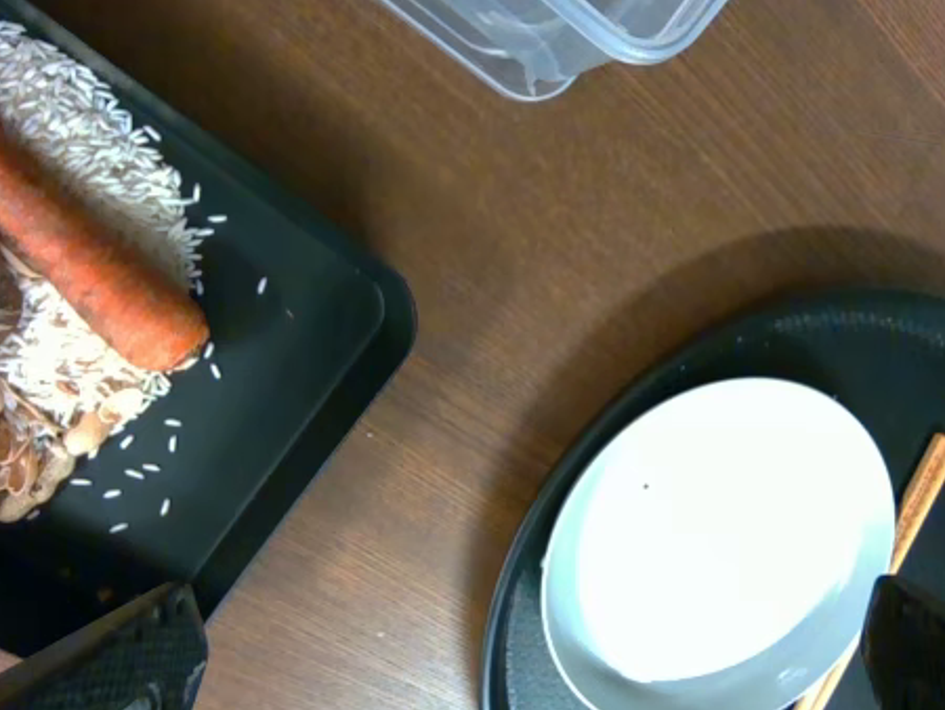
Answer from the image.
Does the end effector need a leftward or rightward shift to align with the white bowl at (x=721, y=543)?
Right
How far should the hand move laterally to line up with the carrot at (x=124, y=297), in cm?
Left: 13.7 centimetres
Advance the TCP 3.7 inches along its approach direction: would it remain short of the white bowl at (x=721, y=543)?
Yes
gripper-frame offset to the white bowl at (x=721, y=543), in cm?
Right: 9.2 centimetres, down: 15.4 centimetres, forward: 20.1 centimetres
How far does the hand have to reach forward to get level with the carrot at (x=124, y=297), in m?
0.143 metres
